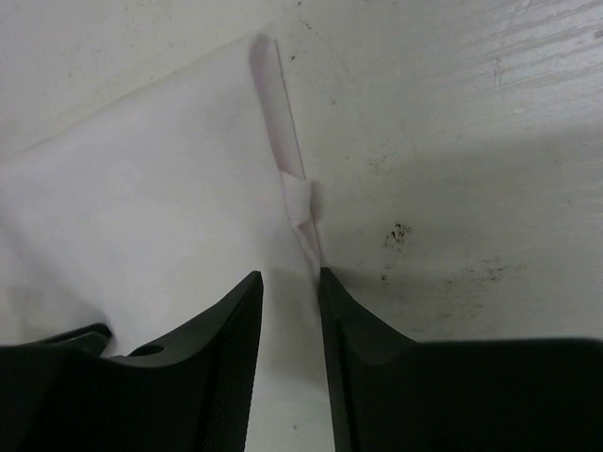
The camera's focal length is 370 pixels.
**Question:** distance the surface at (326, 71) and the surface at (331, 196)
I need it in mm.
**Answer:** 44 millimeters

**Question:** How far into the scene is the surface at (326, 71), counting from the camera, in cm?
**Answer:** 12.9 centimeters

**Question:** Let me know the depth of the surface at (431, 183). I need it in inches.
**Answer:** 4.7 inches

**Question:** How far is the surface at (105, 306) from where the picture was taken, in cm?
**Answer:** 26.4 centimeters

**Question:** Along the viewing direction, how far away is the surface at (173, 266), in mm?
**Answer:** 207 millimeters

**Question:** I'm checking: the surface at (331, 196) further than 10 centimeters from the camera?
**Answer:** yep

